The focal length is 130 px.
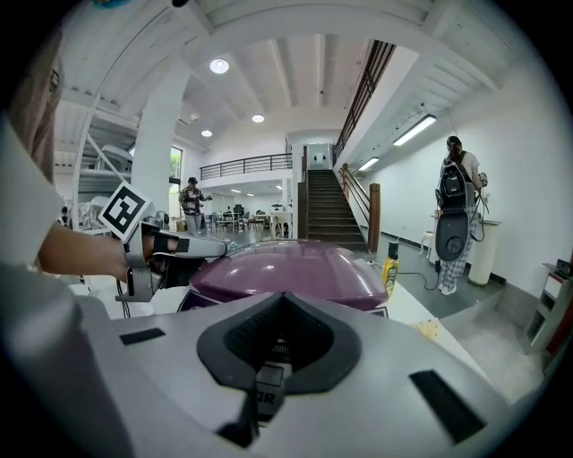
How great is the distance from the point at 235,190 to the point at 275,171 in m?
2.868

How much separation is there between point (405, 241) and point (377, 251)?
1354 mm

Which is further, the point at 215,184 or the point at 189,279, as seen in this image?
the point at 215,184

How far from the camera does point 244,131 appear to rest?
6588mm

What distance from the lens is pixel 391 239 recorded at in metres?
3.300

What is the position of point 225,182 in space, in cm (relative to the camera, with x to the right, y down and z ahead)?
(-347.3, -250.9, 713.3)

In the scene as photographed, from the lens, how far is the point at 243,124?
21.280 ft

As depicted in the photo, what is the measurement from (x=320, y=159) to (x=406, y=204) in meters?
6.100

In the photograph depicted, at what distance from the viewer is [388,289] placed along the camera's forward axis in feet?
1.314

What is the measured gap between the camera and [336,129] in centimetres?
577.0

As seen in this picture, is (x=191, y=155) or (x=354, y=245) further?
(x=191, y=155)

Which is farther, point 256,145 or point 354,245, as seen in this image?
point 256,145

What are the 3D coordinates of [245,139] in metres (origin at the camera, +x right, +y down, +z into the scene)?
(-2.280, -4.923, 6.717)

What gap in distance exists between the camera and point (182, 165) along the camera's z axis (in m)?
6.119

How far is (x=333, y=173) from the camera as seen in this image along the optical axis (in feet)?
18.098

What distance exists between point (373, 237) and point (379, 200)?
27.13 inches

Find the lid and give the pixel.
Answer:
(286, 269)

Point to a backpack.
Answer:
(456,210)

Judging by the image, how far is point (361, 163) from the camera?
14.161ft
